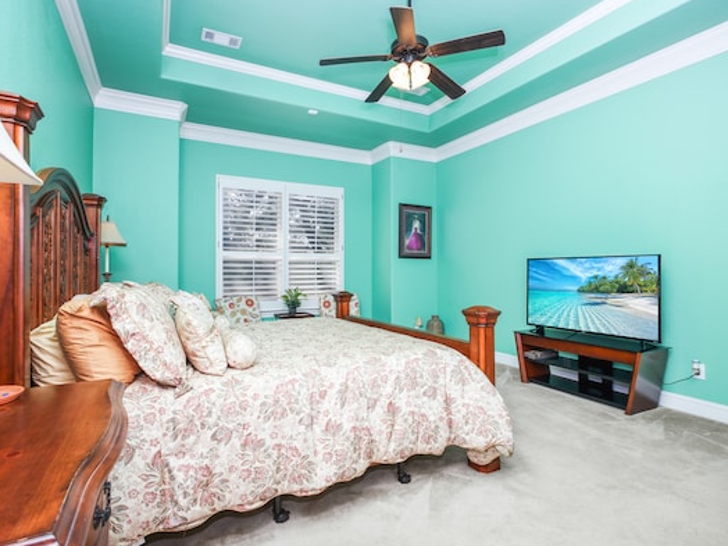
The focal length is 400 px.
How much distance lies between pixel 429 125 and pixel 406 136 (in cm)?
33

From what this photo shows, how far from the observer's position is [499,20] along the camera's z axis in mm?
3265

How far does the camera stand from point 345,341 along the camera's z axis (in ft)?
8.20

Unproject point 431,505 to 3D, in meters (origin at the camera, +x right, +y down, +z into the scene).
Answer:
(0.33, 1.13, 1.98)

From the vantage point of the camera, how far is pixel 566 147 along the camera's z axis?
408 cm

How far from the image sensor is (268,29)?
3.32 metres

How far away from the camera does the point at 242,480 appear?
1695 mm

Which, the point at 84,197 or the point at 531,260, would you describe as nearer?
the point at 84,197

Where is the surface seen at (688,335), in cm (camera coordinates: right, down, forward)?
(254, 49, 321)

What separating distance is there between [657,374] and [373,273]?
11.3 feet

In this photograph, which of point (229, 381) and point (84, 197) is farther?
point (84, 197)

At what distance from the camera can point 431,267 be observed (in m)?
5.70

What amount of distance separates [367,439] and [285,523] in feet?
1.70

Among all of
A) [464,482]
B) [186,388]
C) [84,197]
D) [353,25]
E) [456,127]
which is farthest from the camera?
[456,127]

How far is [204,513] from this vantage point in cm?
163

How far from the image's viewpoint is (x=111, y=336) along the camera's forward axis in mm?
1541

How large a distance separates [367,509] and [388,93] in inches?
160

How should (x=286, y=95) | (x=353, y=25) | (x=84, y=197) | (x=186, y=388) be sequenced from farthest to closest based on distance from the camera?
(x=286, y=95) → (x=353, y=25) → (x=84, y=197) → (x=186, y=388)

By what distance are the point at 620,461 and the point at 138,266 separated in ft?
13.8

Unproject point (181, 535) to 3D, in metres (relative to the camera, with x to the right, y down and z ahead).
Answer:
(-0.81, 1.16, 1.76)

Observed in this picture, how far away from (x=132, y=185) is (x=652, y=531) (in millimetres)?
4513

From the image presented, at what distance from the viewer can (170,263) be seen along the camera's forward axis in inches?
158
